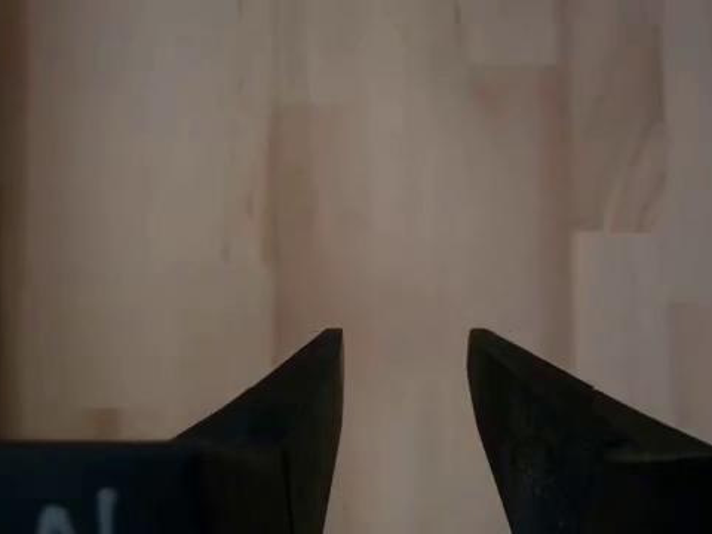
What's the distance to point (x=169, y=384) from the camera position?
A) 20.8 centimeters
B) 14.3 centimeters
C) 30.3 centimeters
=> A)
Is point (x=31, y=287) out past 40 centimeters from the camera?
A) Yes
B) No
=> B)
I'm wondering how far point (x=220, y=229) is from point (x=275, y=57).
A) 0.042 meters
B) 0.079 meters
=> B)
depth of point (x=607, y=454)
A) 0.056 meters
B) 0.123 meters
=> A)
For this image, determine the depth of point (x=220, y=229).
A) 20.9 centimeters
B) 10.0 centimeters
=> A)
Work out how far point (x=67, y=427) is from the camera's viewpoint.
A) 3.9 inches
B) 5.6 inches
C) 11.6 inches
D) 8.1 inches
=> D)
